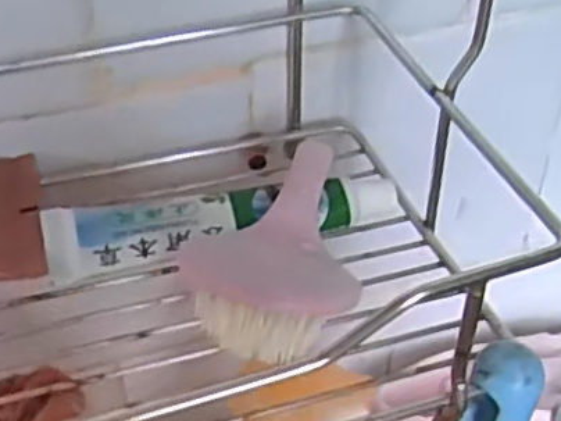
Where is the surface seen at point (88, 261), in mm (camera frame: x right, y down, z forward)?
(-66, 18, 309)

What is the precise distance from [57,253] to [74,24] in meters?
0.080

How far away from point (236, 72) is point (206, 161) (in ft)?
0.126

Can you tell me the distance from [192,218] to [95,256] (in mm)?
36

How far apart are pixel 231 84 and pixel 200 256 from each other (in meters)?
0.079

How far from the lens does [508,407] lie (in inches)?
10.33

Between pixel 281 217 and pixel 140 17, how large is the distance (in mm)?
88

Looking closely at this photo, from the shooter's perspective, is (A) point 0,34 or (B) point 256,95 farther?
(B) point 256,95

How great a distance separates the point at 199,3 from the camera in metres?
0.329

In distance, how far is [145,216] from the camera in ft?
1.033

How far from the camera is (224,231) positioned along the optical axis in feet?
1.031

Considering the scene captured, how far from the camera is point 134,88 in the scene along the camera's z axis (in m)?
0.340

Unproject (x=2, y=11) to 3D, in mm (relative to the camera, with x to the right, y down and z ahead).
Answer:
(-95, -68, 309)

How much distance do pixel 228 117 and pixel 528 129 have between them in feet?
0.501

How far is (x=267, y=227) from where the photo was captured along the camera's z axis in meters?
0.309

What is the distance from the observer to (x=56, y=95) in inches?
13.14

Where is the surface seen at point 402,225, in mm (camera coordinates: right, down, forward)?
(45, 6, 334)

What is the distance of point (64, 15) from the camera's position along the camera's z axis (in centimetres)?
31.2

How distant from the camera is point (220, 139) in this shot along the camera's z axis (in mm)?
366

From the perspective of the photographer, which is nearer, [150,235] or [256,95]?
[150,235]

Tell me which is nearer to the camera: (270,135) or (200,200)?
(200,200)
